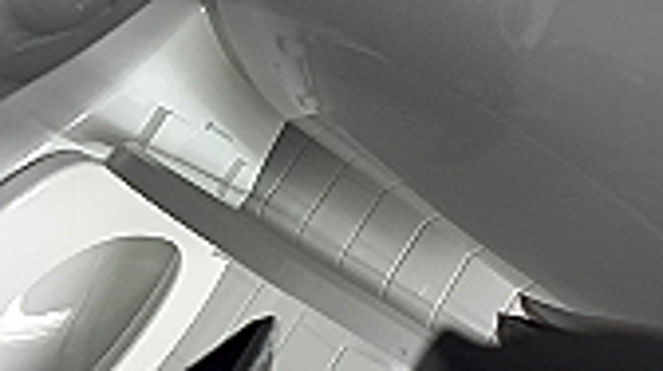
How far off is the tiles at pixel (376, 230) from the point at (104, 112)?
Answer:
approximately 45.3 cm
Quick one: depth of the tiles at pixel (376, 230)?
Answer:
approximately 61.2 cm
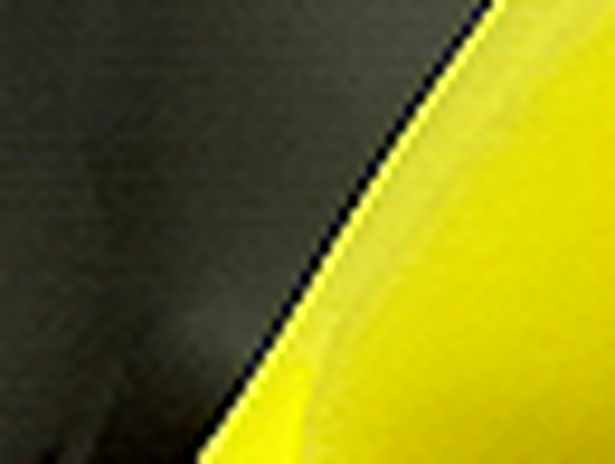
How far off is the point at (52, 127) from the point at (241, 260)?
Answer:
approximately 12.2 cm
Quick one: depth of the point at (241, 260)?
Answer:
approximately 23.3 cm
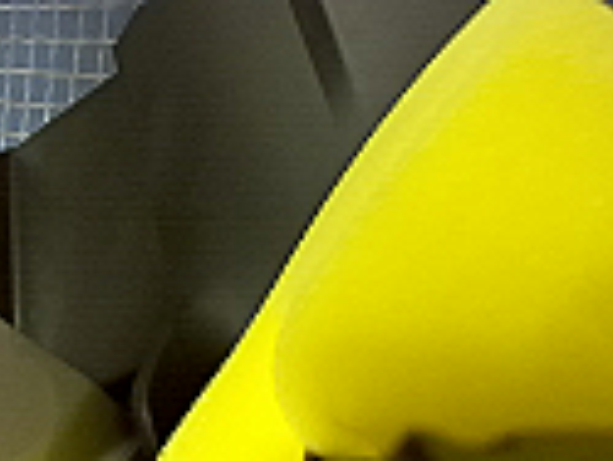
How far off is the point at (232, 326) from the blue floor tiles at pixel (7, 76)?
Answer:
approximately 75.0 cm
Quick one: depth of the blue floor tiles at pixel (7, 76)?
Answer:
approximately 71.1 cm
